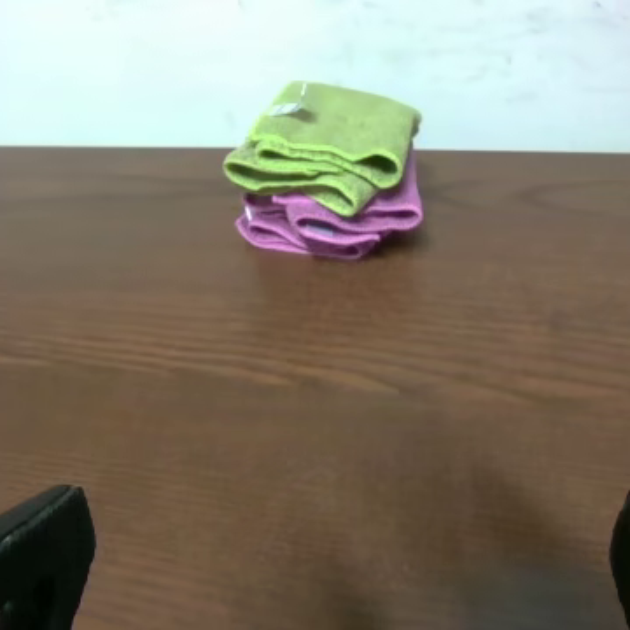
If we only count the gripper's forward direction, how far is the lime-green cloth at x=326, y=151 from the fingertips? Around 32.7 centimeters to go.
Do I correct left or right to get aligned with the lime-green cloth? I'm going with left.
